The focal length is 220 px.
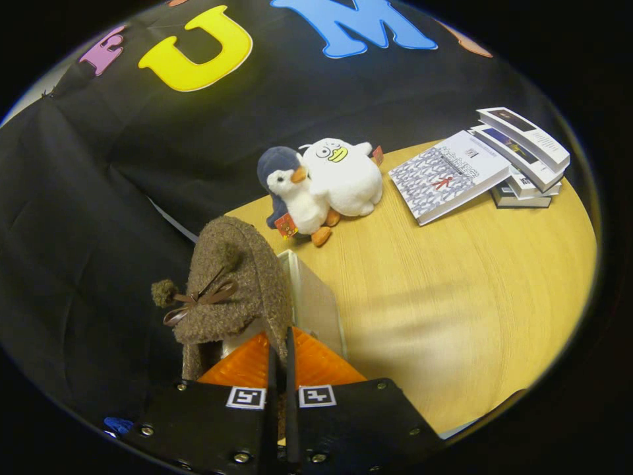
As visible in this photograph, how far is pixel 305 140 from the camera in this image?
0.553 metres

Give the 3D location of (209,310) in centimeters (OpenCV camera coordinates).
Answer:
(-7.2, 5.8, 12.7)

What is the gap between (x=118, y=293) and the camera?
1.690ft

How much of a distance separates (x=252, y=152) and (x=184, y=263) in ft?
2.135

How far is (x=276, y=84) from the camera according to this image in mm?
400

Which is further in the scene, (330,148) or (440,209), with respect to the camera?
(330,148)

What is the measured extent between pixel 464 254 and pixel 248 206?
0.655m

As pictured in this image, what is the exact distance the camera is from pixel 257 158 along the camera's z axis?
607 millimetres

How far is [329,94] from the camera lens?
0.426 m

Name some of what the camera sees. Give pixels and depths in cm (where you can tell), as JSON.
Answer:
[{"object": "brown fuzzy shoe", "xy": [231, 283]}, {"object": "wooden table", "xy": [448, 310], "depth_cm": 28.7}, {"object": "white duck", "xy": [347, 175], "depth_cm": 39.7}, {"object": "black cloth wall", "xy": [72, 218]}, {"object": "blue-and-white penguin", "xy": [294, 191], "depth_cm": 40.2}, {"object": "storage box", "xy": [316, 303], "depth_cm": 27.9}]

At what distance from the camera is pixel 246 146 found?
1.871ft

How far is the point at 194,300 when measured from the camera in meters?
0.130

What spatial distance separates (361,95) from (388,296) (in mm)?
522

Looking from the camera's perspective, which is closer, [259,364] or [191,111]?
[259,364]

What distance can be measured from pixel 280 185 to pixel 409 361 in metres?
0.414

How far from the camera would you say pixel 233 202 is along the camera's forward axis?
0.776 m

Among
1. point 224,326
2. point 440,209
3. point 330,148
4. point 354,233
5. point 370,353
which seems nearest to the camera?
point 224,326

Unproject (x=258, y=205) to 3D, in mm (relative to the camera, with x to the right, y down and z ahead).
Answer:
(-191, -124, 693)
